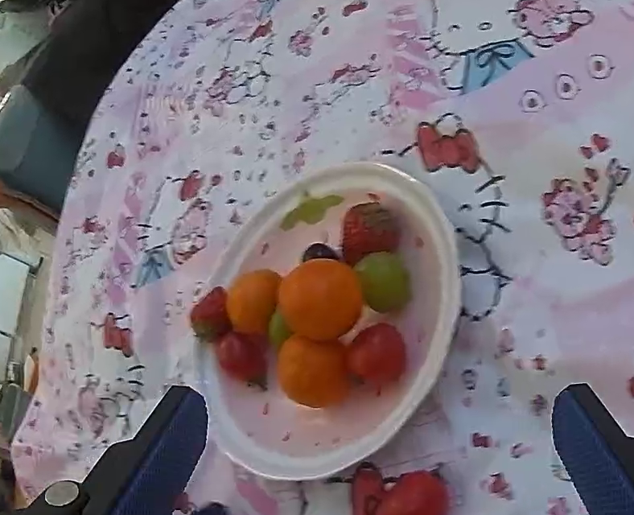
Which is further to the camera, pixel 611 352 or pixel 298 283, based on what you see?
pixel 298 283

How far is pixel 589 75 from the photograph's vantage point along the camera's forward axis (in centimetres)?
22.8

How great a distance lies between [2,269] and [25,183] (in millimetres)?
2333

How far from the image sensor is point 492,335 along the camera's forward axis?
8.74 inches

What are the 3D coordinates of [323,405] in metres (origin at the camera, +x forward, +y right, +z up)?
(0.265, 0.002, -0.081)

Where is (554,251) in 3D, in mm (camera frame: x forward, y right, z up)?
(221, 115, 3)

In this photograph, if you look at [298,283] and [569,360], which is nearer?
[569,360]

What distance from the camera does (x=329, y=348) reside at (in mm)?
263

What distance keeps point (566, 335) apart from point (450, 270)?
0.221ft

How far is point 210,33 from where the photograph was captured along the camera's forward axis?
63.6 centimetres

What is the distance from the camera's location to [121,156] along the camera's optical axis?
0.55m

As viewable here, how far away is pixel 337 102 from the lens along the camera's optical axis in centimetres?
37.8

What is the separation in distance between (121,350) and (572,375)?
0.36 m

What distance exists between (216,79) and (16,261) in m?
2.60

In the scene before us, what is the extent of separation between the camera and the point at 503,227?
0.24 meters

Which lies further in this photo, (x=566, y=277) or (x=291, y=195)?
(x=291, y=195)

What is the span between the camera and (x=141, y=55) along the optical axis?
0.64 m

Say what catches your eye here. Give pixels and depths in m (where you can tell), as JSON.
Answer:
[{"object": "white plate", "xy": [375, 414]}, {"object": "loose red tomato", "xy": [413, 504], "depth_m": 0.196}]
